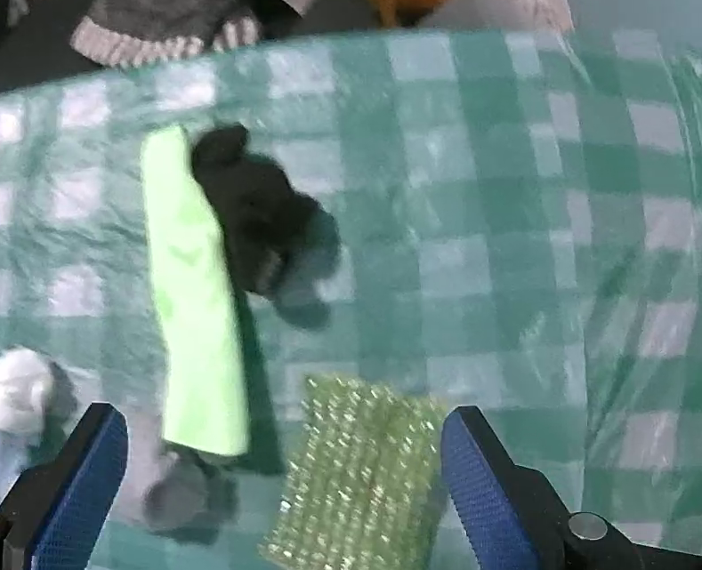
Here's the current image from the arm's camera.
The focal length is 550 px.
From where this photo was taken, how far away is point (252, 381) in meters? Leave out the unit.
0.273

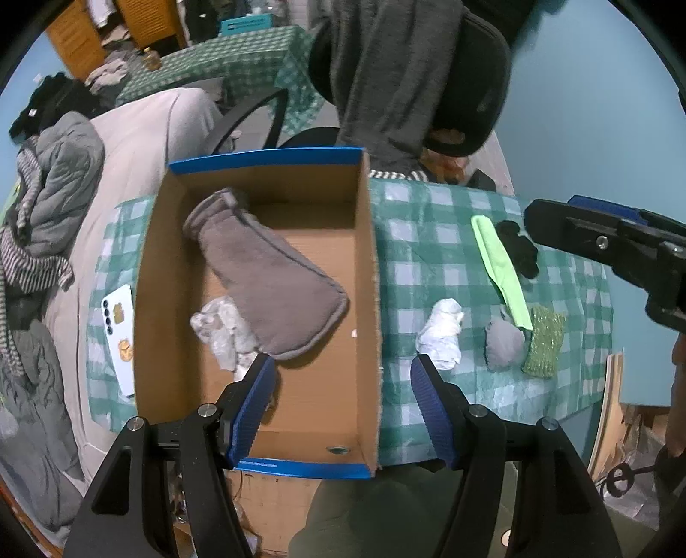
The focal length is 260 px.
From where this photo was taken, how far away is the crumpled white cloth near (219, 331) in meters? Leave out the unit.
0.258

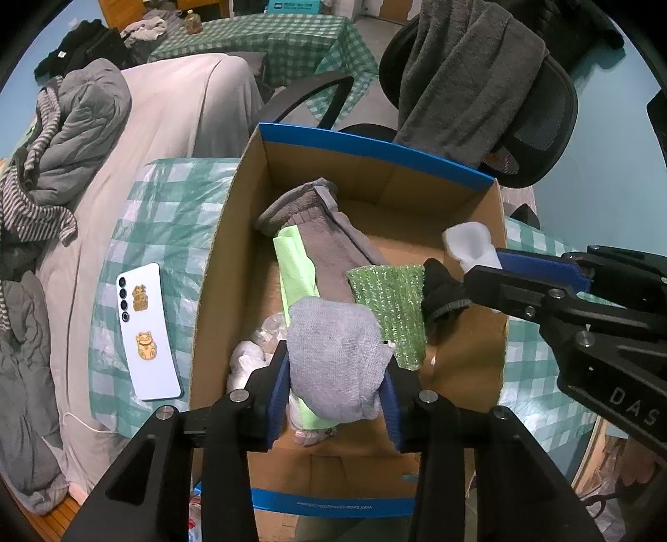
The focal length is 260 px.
From where this photo was taken, how far away is the balled grey knit sock near (333, 359) in meters? Leave out the unit.
0.098

